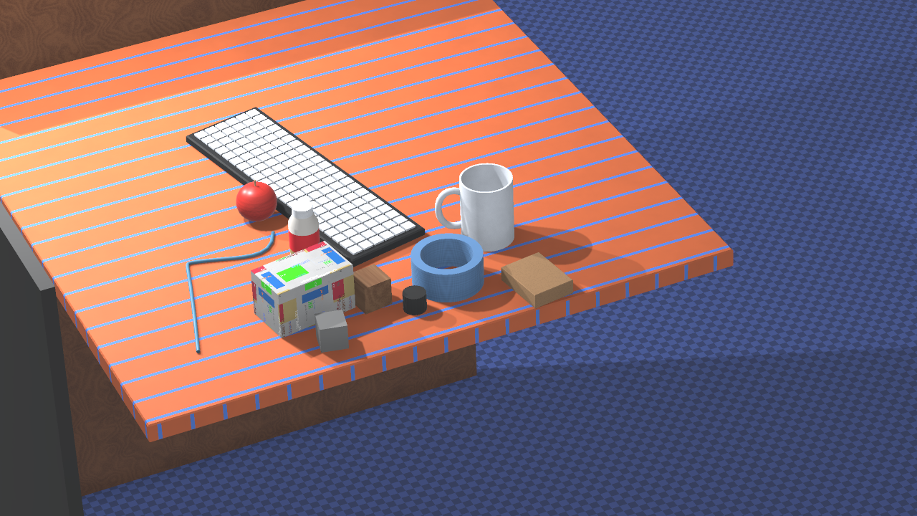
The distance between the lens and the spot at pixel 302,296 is 4.5 metres.
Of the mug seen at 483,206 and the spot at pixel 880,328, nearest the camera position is the mug seen at 483,206.
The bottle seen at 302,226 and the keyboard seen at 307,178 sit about 0.2 metres from each other.
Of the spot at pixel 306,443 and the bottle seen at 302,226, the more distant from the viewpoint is the spot at pixel 306,443.
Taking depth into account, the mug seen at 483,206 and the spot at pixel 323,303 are 0.3 metres apart.
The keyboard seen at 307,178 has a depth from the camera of 4.8 metres.
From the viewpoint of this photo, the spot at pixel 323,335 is 4.5 metres away.
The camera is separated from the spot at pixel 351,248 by 4.7 metres.
